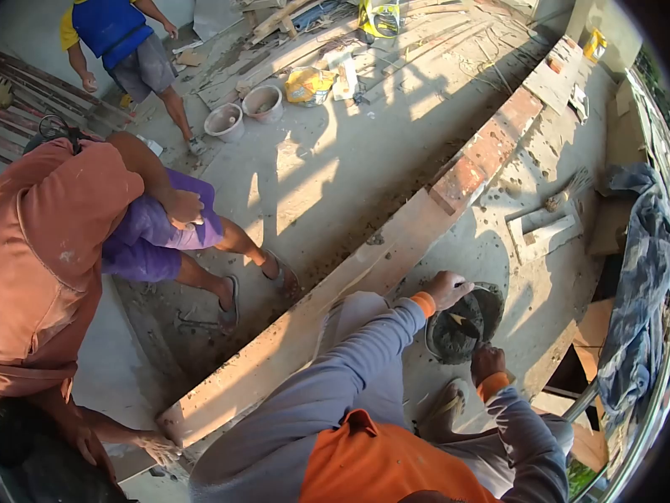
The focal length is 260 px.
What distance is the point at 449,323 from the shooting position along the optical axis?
2.059 ft

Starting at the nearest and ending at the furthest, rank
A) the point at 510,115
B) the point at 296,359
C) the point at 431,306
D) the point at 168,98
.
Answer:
1. the point at 431,306
2. the point at 296,359
3. the point at 510,115
4. the point at 168,98

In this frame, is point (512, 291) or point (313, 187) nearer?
point (512, 291)

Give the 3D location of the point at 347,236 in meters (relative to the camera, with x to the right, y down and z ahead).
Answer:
(0.056, -0.067, 1.150)

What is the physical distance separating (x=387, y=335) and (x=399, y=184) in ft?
3.139

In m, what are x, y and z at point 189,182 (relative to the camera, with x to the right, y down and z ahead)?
(-0.433, -0.211, 0.667)

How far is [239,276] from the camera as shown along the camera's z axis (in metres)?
1.138

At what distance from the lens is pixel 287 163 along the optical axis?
4.250 ft

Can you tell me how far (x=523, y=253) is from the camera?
73.0 cm

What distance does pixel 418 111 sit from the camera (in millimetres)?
1309

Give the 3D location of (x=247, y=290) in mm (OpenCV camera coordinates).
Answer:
(-393, 178, 1109)

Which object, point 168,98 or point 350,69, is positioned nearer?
point 168,98

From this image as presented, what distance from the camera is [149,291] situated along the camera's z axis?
3.828 ft

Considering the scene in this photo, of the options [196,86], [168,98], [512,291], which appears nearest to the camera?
[512,291]

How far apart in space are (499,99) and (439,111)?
0.599 metres

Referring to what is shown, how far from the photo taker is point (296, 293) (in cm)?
108.7

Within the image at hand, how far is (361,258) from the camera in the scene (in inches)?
27.50

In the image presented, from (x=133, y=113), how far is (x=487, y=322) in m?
3.060

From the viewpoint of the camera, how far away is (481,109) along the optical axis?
1309mm

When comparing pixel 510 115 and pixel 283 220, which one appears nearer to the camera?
pixel 510 115

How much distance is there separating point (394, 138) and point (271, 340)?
1163 millimetres

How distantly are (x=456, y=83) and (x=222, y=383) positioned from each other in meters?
2.110

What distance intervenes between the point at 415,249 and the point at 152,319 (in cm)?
133.1
